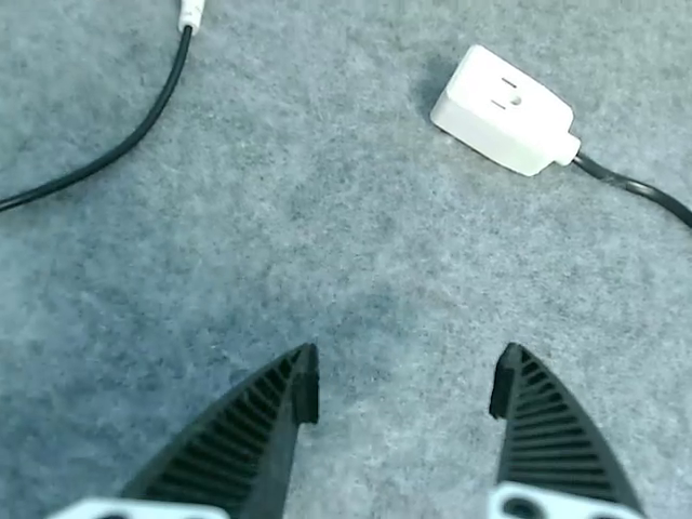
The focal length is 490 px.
<question>Grasp planning: width of the plug @ <495, 108>?</question>
<answer>0.034 m</answer>
<question>What's the distance from my viewpoint to the plug @ <495, 108>?</question>
<answer>0.188 m</answer>
<question>Longest side of the plug @ <495, 108> — how long?</question>
<answer>0.058 m</answer>
